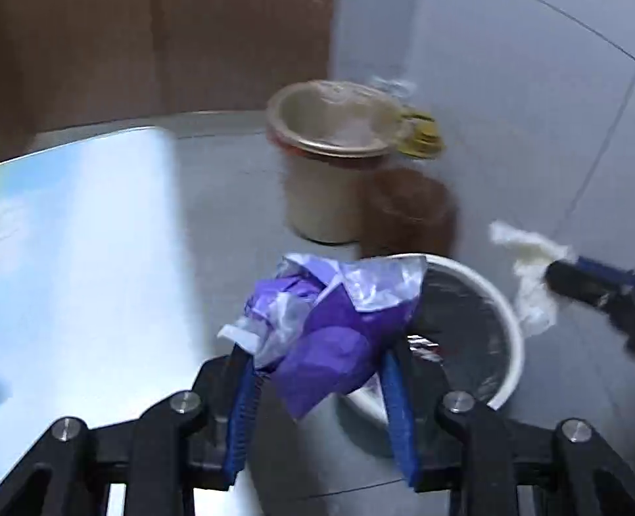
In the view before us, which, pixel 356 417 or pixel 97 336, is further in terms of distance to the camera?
pixel 356 417

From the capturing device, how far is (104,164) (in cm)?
32.3

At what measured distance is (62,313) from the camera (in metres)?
0.228

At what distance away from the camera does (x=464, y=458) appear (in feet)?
0.210

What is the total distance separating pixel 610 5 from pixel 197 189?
0.939 metres

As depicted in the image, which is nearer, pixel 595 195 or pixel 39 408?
pixel 39 408

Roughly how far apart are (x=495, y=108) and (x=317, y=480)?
645 millimetres

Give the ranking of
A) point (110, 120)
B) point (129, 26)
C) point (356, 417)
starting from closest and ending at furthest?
point (356, 417) → point (129, 26) → point (110, 120)

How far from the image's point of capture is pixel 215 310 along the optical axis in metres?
0.767

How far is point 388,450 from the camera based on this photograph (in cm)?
61.1

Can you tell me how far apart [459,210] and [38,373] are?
0.691m

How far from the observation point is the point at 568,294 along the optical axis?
6.85 inches

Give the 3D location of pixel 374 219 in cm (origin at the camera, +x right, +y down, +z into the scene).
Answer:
(9.9, -6.6, 70.1)

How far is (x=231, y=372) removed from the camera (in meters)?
0.092

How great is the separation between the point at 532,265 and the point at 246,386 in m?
0.173

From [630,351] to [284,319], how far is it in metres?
0.136

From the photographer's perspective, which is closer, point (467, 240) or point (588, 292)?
point (588, 292)

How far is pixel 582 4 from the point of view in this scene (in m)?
0.320

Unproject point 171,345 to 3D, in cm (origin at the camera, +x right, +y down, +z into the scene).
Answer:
(-8.5, 5.3, 22.4)

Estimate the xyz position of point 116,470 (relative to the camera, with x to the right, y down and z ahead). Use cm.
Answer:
(-3.9, 4.2, 6.4)

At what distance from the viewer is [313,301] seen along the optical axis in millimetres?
105

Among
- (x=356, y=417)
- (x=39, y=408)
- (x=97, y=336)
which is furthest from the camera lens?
(x=356, y=417)

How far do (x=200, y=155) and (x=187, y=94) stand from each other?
177 mm
